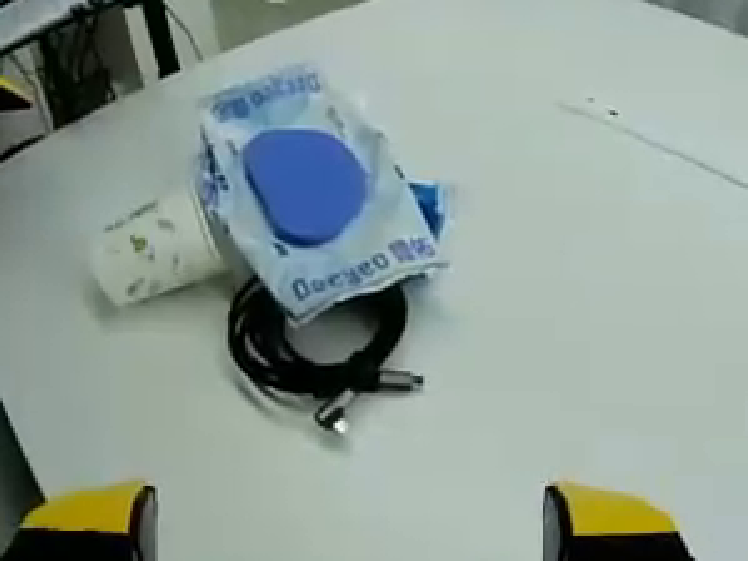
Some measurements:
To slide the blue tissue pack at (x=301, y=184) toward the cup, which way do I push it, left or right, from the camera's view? Left
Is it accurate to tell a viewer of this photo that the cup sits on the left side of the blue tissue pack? Yes
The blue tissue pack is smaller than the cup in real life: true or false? False
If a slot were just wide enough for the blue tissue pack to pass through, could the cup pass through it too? Yes
